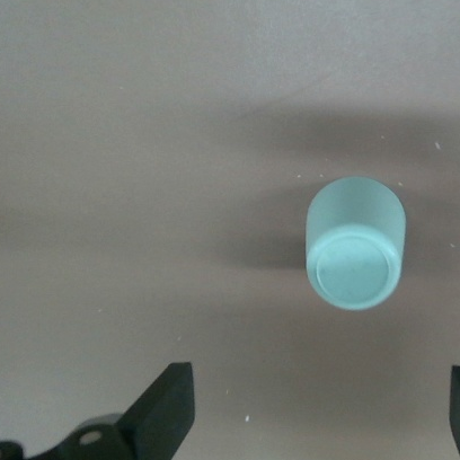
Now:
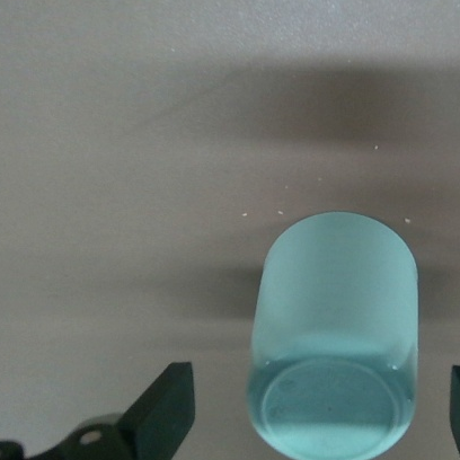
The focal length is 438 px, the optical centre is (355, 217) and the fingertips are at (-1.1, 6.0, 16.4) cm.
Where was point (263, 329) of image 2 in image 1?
[312, 231]
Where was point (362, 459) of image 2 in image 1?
[369, 304]
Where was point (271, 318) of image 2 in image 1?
[316, 226]
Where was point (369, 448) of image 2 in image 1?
[373, 294]
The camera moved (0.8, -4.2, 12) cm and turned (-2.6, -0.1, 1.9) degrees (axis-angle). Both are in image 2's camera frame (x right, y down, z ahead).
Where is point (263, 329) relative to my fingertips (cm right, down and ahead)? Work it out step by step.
Match in image 1: (312, 231)
Lens distortion: small
With the camera's turn undone = (312, 231) rotated by (2.6, 0.1, -1.9) degrees = (313, 213)
Shift in y = 213 - 329 = -116 px
Pixels from centre = 213 - 217 = -4 px
Depth = (focal length * move down - pixels from centre * move ahead) / shift = (438 * (-4.2) - (-4) * 12) / (-116) = (-1839.6 - (-48)) / (-116) = -1791.6 / (-116) = 15.4 cm
Right of the camera = (x - centre x) * depth / focal length = (263 - 355) * 15.4 / 438 = -3.2 cm
Down from the camera = (y - centre y) * depth / focal length = (329 - 217) * 15.4 / 438 = 3.9 cm
From the fingertips = (right, down, depth) - fingertips = (-3.2, 3.9, 15.4) - (-1.1, 6.0, 16.4) = (-2.1, -2.1, -1.0) cm
Between the fingers? no
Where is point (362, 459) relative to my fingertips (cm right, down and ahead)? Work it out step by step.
Match in image 1: (369, 304)
Lens distortion: small
With the camera's turn undone = (369, 304) rotated by (2.6, 0.1, -1.9) degrees = (372, 283)
Shift in y = 283 - 459 = -176 px
Pixels from centre = 283 - 217 = 66 px
Depth = (focal length * move down - pixels from centre * move ahead) / shift = (438 * (-4.2) - 66 * 12) / (-176) = (-1839.6 - 792) / (-176) = -2631.6 / (-176) = 15.0 cm
Right of the camera = (x - centre x) * depth / focal length = (362 - 355) * 15.0 / 438 = 0.2 cm
Down from the camera = (y - centre y) * depth / focal length = (459 - 217) * 15.0 / 438 = 8.3 cm
From the fingertips = (right, down, depth) - fingertips = (0.2, 8.3, 15.0) - (-1.1, 6.0, 16.4) = (1.3, 2.3, -1.4) cm
Between the fingers? no
